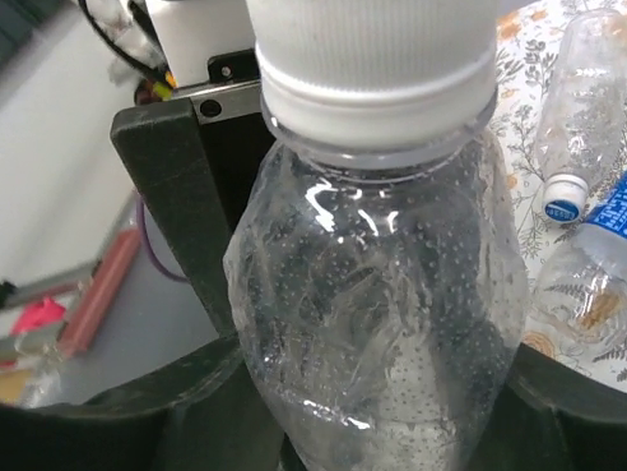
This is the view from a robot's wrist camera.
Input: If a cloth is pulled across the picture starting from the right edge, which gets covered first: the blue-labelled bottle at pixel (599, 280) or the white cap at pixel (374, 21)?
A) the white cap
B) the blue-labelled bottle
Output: B
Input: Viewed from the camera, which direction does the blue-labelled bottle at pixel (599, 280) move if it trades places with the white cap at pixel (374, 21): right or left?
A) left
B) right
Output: A
